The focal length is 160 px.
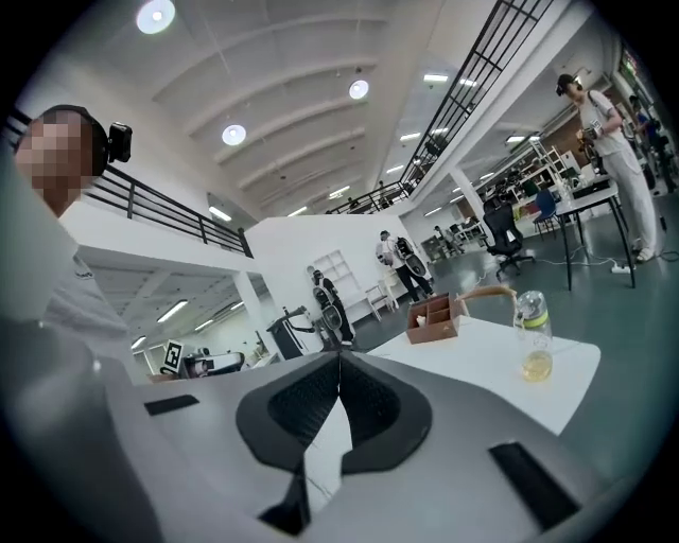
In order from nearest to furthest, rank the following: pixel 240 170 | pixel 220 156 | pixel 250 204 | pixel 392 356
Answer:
1. pixel 392 356
2. pixel 220 156
3. pixel 240 170
4. pixel 250 204

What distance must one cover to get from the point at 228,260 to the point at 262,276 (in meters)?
1.184

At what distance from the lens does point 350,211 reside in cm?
582.8

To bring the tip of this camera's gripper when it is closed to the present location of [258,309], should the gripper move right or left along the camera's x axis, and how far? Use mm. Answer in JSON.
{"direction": "left", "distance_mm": 1658}

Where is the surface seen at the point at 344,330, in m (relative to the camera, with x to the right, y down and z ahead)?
(0.047, 1.164, 3.180)

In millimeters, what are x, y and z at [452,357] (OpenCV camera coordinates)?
(328, 251, 389)

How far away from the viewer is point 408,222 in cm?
663.3

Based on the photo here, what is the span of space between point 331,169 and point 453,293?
6.884m

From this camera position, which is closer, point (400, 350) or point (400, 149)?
point (400, 350)

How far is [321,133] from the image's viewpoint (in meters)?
4.680

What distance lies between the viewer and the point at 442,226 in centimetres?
693.4

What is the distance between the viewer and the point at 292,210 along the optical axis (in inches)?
308.21

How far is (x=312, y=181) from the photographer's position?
6.738 meters

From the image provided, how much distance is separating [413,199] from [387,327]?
484.6cm

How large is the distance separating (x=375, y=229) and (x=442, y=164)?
8.449 ft

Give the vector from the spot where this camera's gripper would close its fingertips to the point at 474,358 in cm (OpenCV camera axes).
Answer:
(36.6, 17.8, 22.3)

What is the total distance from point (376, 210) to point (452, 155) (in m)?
3.216

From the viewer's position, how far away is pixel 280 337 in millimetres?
2466

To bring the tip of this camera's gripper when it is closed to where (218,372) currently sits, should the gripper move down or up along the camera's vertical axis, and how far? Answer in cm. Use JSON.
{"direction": "down", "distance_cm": 14.5}

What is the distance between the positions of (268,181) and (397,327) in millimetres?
6673

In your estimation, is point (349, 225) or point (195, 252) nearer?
point (195, 252)

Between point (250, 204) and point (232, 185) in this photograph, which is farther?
point (250, 204)

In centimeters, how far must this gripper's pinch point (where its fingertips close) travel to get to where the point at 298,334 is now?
266.8

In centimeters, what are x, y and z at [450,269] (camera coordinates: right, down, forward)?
(305.5, -10.7, 402.6)

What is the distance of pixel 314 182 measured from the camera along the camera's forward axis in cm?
686.9

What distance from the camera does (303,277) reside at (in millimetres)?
3777

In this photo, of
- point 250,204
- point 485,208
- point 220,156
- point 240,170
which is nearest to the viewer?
point 485,208
